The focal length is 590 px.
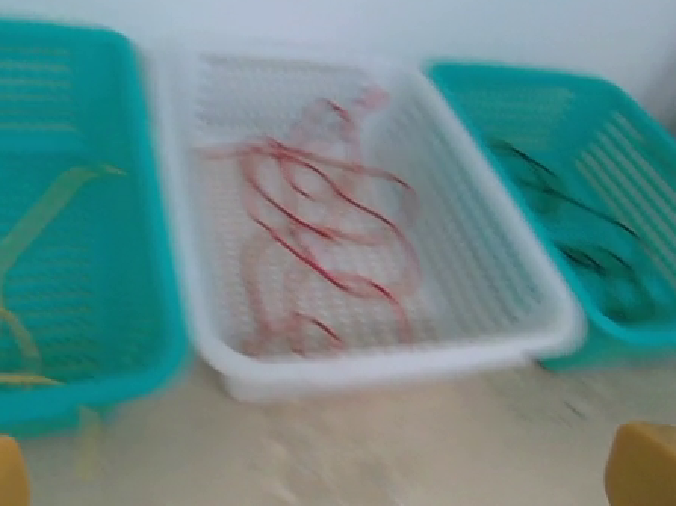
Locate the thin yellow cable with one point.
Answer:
(17, 251)

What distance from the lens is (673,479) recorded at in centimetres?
7.9

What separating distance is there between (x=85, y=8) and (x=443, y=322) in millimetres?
437

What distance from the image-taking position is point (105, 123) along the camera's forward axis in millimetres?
495

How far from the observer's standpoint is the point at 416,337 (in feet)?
1.594

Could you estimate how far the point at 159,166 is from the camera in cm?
39.6

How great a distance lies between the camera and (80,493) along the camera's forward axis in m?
0.341

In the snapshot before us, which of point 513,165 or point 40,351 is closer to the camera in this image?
point 40,351

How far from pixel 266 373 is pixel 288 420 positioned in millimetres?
114

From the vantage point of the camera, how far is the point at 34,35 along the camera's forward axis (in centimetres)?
46.4

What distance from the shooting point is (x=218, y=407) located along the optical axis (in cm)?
40.3

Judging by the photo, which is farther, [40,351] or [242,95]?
[242,95]

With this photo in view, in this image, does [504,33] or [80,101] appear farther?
[504,33]

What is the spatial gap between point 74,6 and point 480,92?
0.421 metres

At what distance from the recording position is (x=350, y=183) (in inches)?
23.43

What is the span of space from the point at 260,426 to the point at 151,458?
0.074 m

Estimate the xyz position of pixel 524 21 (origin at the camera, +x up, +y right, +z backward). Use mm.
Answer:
(269, 216, -689)

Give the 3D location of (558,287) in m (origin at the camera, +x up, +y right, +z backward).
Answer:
(-0.024, 0.154, -0.423)
